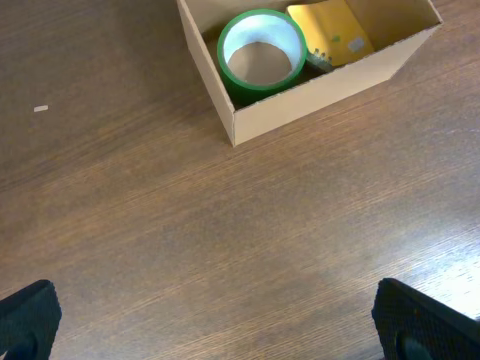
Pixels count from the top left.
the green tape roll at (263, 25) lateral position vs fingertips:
Right: 4.5 cm.
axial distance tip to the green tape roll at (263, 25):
31.8 cm.
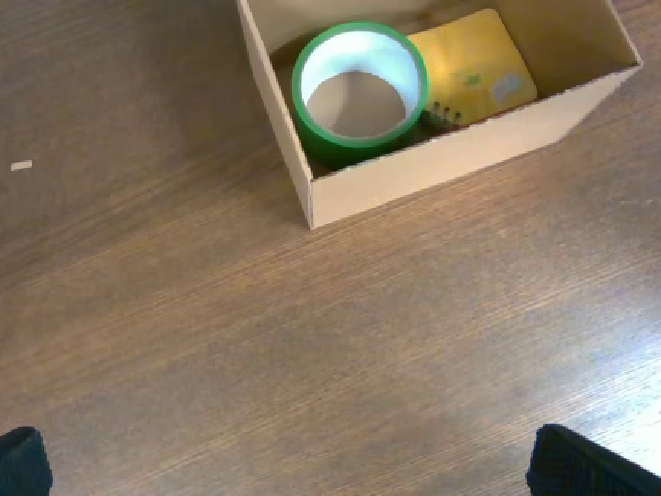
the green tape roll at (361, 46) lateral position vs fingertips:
Right: 4.6 cm.
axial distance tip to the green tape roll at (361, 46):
31.3 cm.
